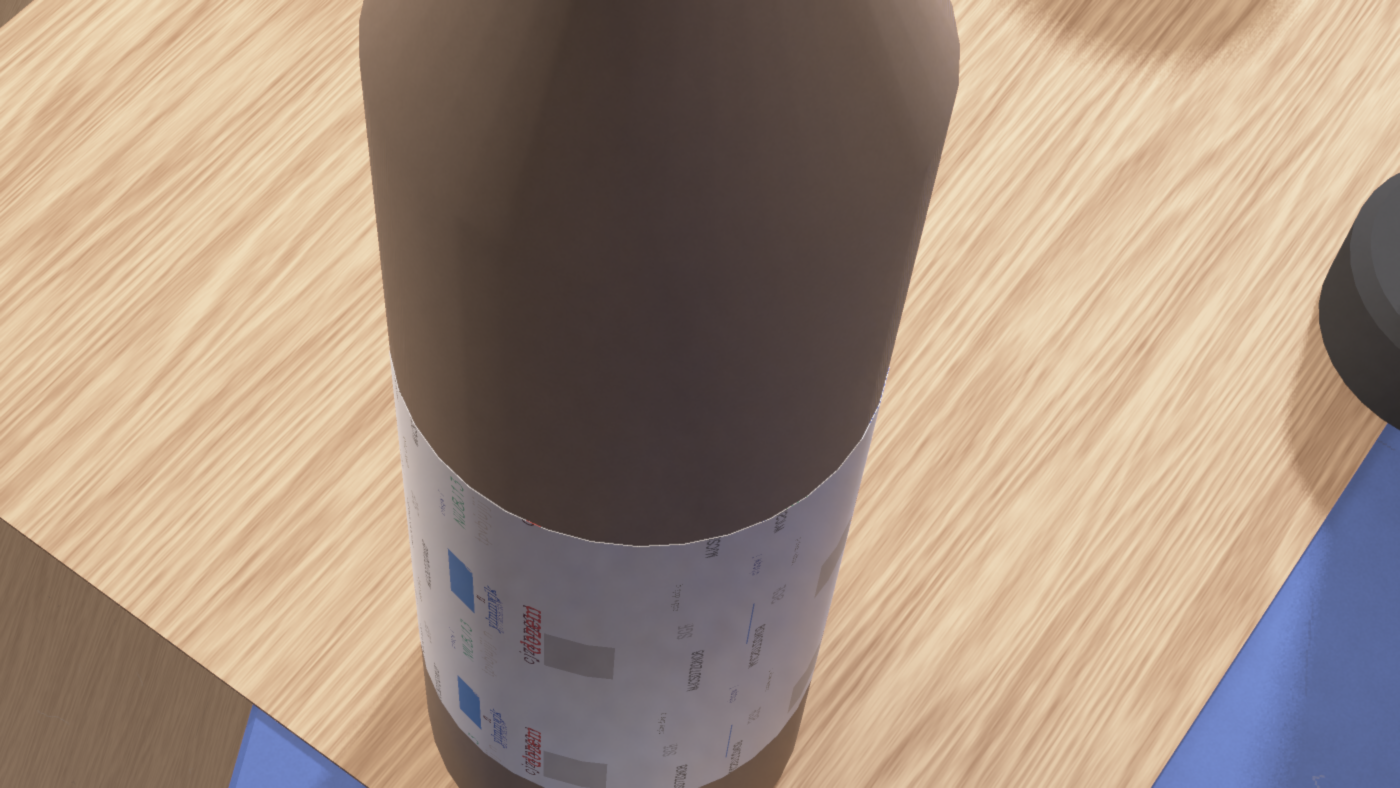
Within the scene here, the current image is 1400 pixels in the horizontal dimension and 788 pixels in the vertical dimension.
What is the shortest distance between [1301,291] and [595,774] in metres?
0.251

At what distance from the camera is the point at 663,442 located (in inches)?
13.58

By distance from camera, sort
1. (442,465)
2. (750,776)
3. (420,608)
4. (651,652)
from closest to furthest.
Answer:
1. (442,465)
2. (651,652)
3. (420,608)
4. (750,776)

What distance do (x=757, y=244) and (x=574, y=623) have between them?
11.6 centimetres

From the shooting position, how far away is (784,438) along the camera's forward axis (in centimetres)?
35.5

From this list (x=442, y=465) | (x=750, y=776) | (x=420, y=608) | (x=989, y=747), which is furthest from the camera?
(x=989, y=747)

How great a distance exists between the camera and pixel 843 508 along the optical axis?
407mm

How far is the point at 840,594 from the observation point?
1.787ft

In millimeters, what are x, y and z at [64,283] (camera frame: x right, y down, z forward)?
(-162, -28, 577)

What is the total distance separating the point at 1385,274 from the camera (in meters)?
0.561

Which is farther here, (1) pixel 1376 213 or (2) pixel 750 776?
(1) pixel 1376 213

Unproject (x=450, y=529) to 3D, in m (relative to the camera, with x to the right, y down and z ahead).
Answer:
(-0.044, 0.024, 0.399)

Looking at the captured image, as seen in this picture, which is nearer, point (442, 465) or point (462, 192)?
point (462, 192)

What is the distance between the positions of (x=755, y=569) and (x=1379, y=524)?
23.6 centimetres

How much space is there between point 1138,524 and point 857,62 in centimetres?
28.1

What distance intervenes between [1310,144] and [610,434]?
34.5 centimetres

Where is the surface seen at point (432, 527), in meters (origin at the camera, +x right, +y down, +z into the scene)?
(-0.048, 0.024, 0.409)

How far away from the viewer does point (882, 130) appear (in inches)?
12.25

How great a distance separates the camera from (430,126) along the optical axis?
1.017ft

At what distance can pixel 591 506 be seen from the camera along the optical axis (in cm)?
36.3

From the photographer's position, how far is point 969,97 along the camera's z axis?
62.7cm

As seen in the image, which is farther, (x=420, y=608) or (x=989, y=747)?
(x=989, y=747)

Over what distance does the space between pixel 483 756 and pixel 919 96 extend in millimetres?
214
